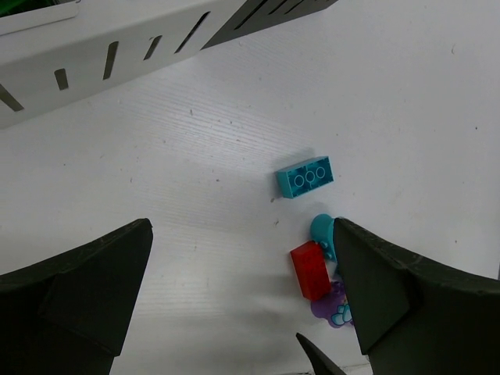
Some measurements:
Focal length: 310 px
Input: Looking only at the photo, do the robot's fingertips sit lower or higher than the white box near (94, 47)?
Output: Lower
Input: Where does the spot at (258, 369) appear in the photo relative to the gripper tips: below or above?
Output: Below
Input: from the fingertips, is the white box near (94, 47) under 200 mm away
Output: Yes
